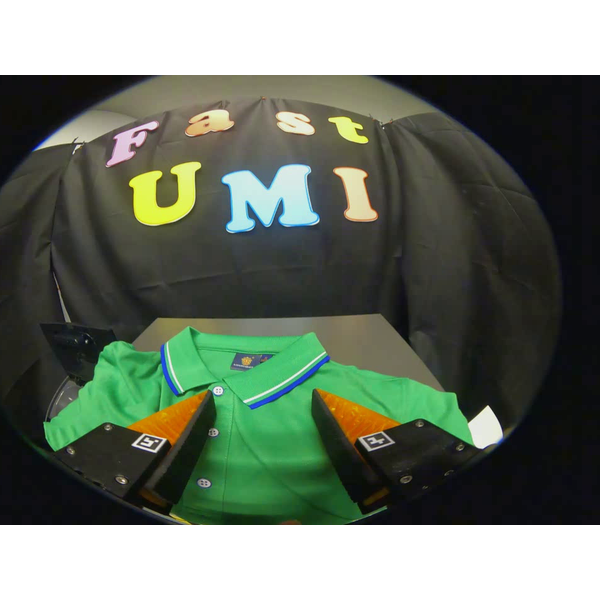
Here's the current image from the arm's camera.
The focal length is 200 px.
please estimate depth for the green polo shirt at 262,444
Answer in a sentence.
The green polo shirt at 262,444 sits about 0.106 m away.
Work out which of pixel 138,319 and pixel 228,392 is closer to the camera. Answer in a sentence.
Pixel 228,392 is closest.
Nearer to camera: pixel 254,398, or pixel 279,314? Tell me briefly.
Pixel 254,398, it seems.
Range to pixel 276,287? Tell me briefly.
0.758 m, roughly.
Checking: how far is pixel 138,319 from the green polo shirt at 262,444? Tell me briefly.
roughly 0.816 m
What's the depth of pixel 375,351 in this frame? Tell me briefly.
About 0.236 m.
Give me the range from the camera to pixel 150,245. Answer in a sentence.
The depth is 0.584 m.
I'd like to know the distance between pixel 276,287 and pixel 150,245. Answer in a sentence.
It's about 0.523 m.
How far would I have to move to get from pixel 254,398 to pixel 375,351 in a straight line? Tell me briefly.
Looks like 0.159 m.
